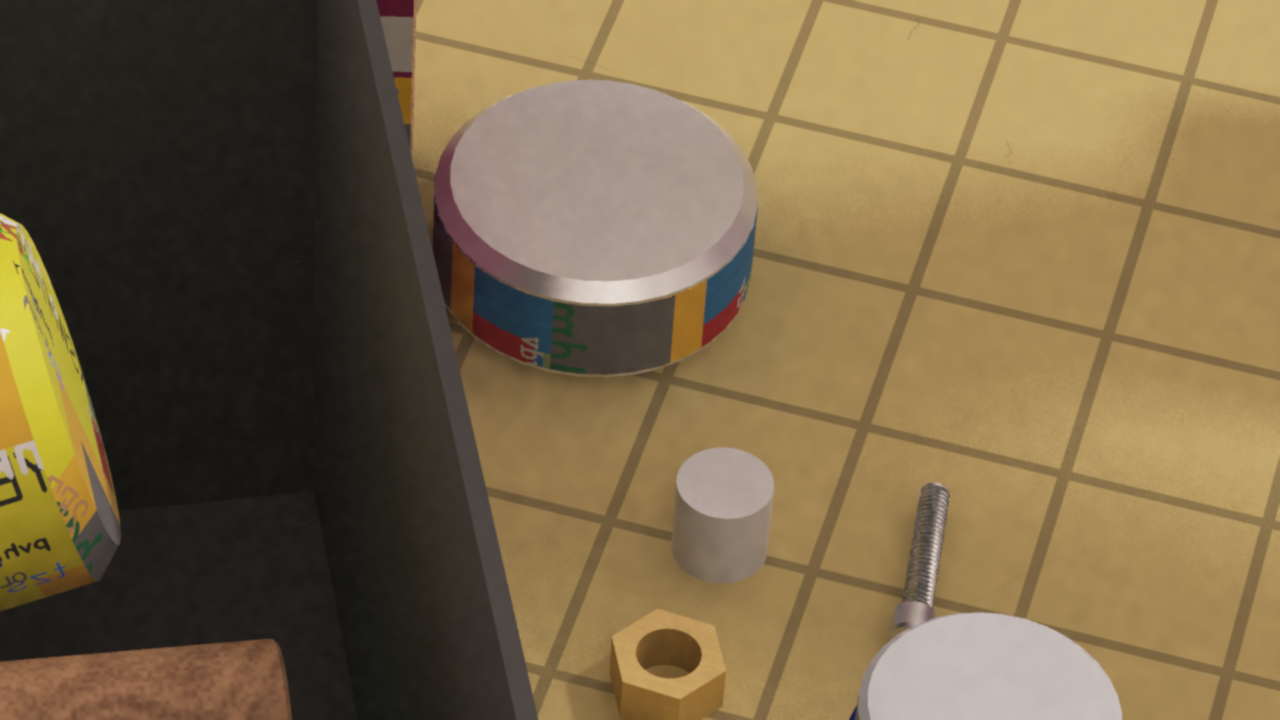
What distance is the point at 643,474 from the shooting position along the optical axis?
1.256 meters

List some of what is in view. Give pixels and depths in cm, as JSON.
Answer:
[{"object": "cap", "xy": [722, 515], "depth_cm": 121.4}, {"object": "nut", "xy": [671, 649], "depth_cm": 120.6}]

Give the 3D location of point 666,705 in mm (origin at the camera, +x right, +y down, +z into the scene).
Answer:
(6, 84, 1189)

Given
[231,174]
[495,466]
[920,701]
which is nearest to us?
[920,701]

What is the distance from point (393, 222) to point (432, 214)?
0.980ft

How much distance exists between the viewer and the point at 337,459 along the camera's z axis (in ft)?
3.864

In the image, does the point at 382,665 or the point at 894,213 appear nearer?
the point at 382,665

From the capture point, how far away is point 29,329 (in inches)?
38.34

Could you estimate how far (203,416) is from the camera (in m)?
1.215

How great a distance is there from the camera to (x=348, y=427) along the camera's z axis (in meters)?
1.146

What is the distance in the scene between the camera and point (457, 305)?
1.281 meters

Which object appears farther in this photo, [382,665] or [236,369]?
[236,369]

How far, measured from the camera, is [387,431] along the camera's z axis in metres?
1.069

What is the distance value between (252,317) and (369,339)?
0.113 metres

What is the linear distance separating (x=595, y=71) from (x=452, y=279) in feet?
0.360

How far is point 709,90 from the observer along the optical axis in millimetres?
1360

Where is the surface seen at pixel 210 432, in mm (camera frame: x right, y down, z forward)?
(-107, 18, 1220)

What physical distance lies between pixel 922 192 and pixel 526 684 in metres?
0.446
